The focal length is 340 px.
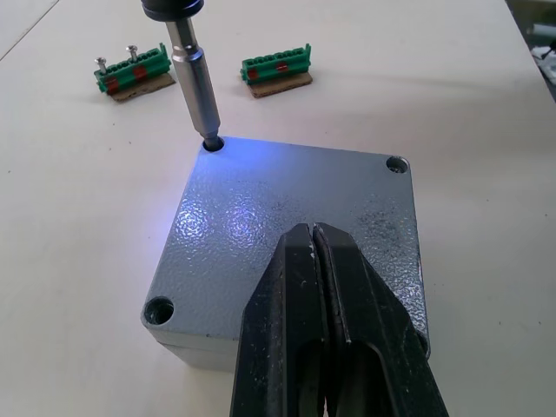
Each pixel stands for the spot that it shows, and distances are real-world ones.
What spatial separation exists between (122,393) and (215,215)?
0.067m

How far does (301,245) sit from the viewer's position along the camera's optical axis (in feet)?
0.280

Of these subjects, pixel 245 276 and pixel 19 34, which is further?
pixel 19 34

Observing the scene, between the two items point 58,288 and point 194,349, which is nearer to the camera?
point 194,349

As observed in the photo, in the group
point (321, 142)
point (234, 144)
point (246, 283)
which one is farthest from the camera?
point (321, 142)

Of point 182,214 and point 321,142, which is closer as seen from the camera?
point 182,214

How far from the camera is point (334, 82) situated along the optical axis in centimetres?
21.4

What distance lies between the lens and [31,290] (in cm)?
13.1

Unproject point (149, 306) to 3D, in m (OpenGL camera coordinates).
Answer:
(-0.034, -0.026, -0.089)

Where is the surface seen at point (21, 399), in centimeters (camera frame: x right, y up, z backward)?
(-8.3, -6.2, -10.9)

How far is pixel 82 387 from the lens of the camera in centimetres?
11.2

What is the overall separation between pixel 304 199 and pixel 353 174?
0.020 metres

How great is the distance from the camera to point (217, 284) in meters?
0.089

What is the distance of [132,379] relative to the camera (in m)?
0.114

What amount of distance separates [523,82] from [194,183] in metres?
0.228

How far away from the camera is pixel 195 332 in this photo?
8.2 centimetres

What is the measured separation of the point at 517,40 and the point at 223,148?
0.254 m

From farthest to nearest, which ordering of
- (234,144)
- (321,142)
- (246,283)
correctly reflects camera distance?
(321,142) → (234,144) → (246,283)

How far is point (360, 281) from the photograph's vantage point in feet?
0.220

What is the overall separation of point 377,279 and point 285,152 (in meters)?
0.064

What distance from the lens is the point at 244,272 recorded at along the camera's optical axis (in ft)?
0.295

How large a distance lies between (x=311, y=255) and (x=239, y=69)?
0.176 meters

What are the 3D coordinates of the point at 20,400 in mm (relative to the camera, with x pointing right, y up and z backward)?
(-83, -62, -109)
